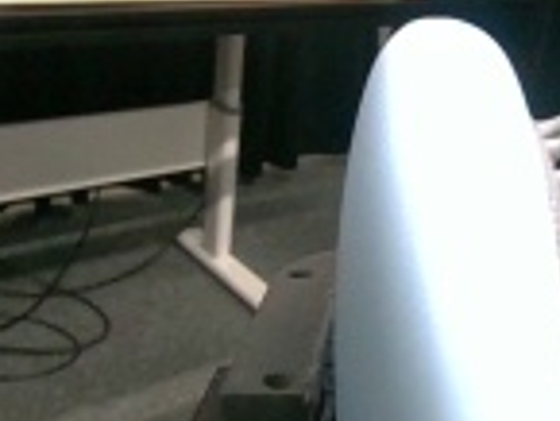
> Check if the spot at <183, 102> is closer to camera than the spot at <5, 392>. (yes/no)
No.
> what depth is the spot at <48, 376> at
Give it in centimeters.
~161 centimeters.
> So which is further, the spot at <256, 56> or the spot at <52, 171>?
The spot at <256, 56>.
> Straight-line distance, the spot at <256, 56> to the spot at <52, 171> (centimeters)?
~75 centimeters.
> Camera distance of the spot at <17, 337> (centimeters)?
~170 centimeters.
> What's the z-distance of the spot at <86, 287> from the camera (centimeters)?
~186 centimeters.
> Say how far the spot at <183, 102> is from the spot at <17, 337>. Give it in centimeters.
~62 centimeters.
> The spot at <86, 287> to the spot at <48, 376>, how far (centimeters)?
~29 centimeters.
